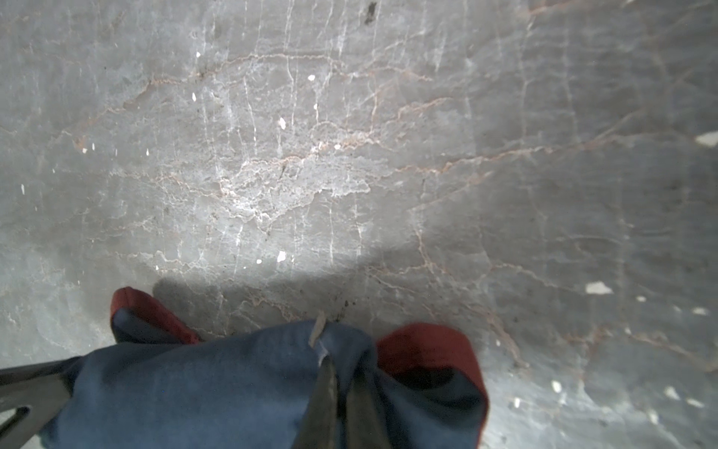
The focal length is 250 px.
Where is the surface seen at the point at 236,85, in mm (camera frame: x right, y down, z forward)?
(-64, -74, 146)

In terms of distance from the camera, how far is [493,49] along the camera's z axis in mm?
98

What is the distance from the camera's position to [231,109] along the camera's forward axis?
0.148 metres

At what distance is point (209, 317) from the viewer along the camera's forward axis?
163mm

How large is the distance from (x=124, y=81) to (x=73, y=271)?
16.7 centimetres

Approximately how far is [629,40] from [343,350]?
135mm

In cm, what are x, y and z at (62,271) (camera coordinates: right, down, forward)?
(-26.5, 4.2, 23.3)

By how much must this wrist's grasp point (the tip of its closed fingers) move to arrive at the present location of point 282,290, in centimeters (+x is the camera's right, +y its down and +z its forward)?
(-3.5, -1.5, 4.6)

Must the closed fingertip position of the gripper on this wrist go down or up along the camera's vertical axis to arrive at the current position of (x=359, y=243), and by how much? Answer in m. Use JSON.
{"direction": "up", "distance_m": 0.041}

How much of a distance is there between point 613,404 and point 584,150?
0.085 m

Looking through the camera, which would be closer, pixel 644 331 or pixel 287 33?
pixel 644 331

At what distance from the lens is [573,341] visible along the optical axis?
0.304ft

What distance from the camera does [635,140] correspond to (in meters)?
0.084

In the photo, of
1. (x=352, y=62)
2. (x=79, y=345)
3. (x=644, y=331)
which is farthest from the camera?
(x=79, y=345)

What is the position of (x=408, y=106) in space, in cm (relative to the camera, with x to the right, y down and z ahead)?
(2.7, -4.8, 11.0)

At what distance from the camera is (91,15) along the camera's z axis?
197 mm

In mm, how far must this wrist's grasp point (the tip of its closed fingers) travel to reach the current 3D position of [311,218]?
67

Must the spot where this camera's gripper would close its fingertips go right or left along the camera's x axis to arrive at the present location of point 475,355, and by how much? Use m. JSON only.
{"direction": "right", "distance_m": 0.053}

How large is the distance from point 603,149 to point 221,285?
192mm

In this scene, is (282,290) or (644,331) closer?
(644,331)

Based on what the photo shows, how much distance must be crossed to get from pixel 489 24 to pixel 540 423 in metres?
0.146

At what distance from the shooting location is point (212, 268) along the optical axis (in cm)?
16.0

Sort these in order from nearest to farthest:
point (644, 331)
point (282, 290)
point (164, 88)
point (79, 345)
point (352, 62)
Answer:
point (644, 331) < point (352, 62) < point (282, 290) < point (164, 88) < point (79, 345)

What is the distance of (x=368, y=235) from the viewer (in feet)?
0.394

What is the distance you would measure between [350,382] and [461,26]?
130 mm

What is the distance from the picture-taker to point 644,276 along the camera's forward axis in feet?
0.278

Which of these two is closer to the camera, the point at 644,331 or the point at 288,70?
the point at 644,331
